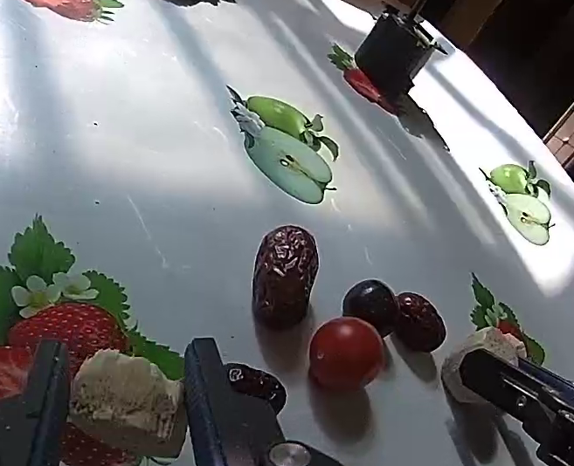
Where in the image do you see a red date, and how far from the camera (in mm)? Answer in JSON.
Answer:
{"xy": [418, 321], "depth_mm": 246}

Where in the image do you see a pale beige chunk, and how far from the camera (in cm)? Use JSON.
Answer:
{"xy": [124, 401], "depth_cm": 10.4}

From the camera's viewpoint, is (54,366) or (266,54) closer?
(54,366)

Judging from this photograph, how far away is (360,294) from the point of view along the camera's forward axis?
23.4 centimetres

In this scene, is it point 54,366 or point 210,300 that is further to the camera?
point 210,300

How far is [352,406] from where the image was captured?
0.213 m

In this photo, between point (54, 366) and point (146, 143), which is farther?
point (146, 143)

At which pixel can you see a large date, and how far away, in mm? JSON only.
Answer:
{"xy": [285, 262], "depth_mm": 208}

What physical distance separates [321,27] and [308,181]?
0.253 m

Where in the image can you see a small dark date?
[257,383]

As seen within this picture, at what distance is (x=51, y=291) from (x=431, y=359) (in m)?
0.184

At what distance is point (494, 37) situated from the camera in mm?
1303

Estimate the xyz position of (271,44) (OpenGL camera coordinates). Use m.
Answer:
(-0.007, 0.142, -0.395)

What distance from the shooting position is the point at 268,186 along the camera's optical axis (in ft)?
0.894

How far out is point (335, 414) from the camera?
0.205 m

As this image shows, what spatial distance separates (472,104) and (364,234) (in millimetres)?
319

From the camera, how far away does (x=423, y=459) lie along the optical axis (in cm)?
21.7

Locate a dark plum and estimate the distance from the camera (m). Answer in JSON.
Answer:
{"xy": [370, 304], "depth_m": 0.232}

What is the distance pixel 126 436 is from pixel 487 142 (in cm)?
47.8

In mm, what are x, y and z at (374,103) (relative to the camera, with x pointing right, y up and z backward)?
(75, 103, -428)

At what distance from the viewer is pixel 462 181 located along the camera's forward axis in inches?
16.71

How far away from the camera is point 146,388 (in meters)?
0.108

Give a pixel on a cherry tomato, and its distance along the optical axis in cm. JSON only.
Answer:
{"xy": [344, 352], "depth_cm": 19.8}
